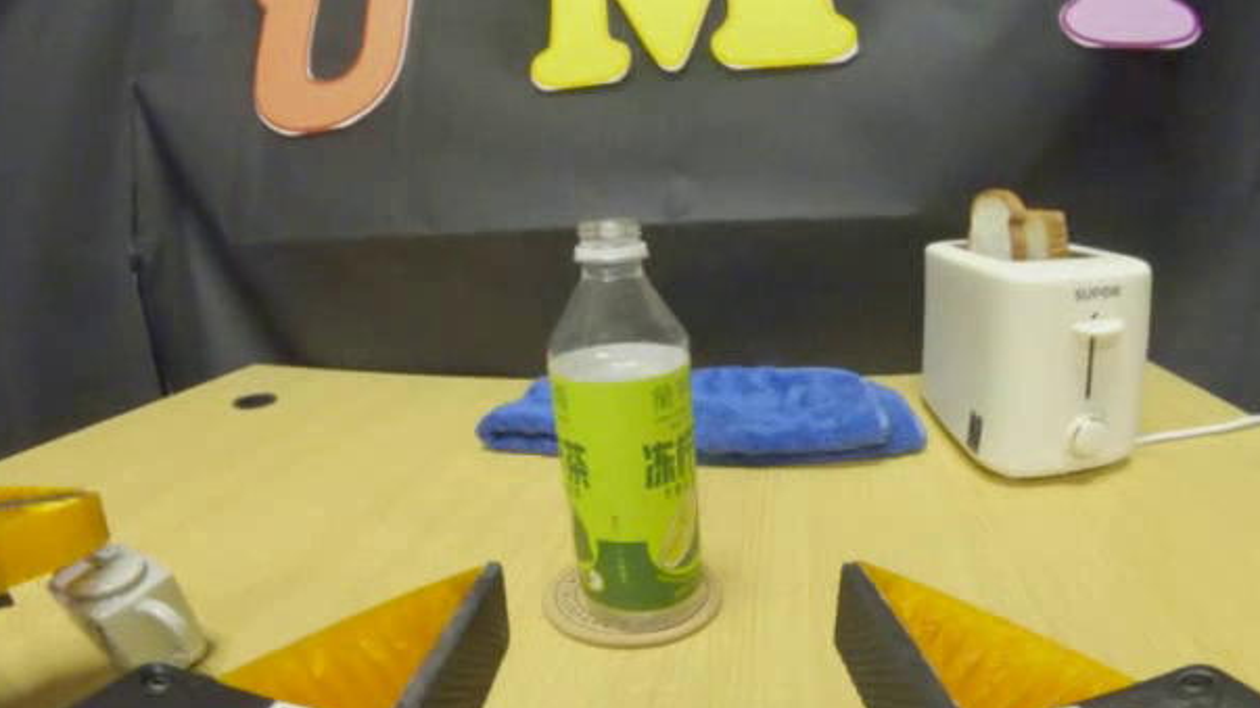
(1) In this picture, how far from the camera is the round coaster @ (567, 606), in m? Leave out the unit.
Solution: 0.306
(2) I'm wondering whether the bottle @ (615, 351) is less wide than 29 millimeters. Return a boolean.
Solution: false
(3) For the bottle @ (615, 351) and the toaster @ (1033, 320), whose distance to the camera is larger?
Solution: toaster
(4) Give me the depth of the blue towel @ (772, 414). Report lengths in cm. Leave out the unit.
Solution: 51.1
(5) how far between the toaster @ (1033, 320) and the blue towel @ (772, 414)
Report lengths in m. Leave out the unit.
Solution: 0.219
